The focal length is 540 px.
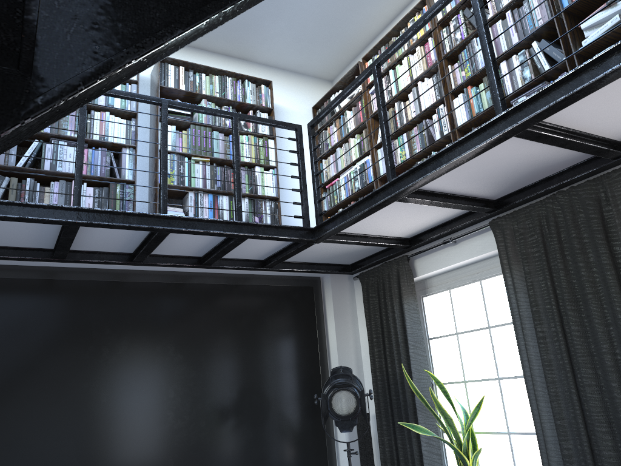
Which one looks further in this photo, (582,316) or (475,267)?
(475,267)

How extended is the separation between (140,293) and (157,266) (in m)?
0.24

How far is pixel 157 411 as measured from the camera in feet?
12.9

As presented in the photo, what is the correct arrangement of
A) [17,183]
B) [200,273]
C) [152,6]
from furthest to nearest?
[200,273], [17,183], [152,6]

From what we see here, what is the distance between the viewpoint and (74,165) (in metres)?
3.85

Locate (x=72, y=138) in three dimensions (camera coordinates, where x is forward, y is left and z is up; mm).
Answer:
(3885, 1721, 526)

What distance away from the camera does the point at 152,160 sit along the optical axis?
4296 mm

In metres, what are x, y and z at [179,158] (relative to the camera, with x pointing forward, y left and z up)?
(4.25, 1.04, 0.42)

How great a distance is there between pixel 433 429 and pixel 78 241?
2.82 meters

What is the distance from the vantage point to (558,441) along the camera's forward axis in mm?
2925

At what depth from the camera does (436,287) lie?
4.22 m

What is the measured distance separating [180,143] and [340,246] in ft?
5.00

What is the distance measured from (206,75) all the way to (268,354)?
2.48 m

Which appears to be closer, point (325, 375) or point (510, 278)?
point (510, 278)

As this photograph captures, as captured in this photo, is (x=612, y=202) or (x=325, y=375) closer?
(x=612, y=202)

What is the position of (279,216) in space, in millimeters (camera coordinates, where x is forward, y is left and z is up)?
(4515, 257, -46)

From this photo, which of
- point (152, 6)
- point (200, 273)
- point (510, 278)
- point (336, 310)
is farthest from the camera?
point (336, 310)

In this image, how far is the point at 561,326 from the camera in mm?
2998

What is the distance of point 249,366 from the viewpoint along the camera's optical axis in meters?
4.39

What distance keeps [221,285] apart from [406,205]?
5.97 ft

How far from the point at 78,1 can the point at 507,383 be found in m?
3.69

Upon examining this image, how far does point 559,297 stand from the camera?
3052mm

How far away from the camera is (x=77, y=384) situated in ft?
12.3
